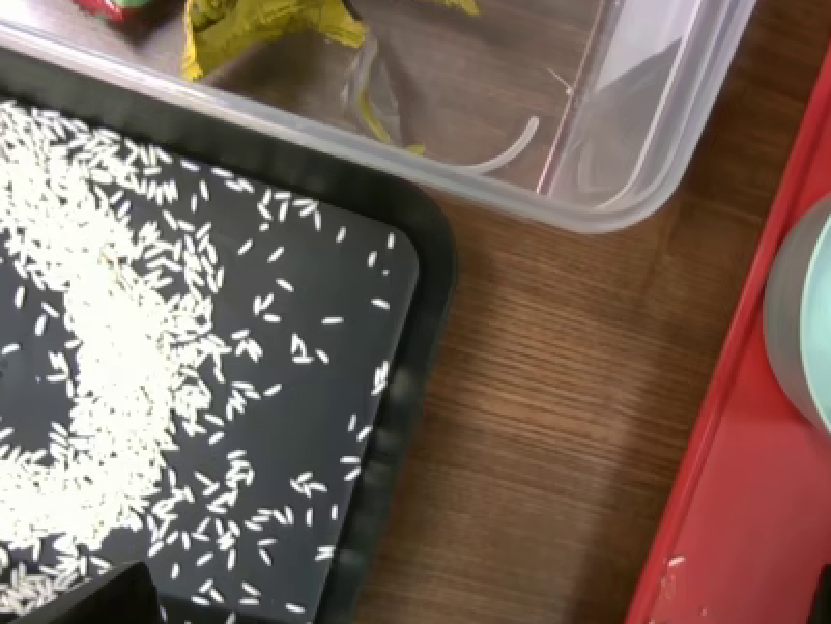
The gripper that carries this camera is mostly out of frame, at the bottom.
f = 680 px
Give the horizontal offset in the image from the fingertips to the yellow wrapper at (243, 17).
Left: 66 millimetres
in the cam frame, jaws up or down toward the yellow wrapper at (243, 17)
Up
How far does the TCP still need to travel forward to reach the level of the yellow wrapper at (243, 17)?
132 millimetres
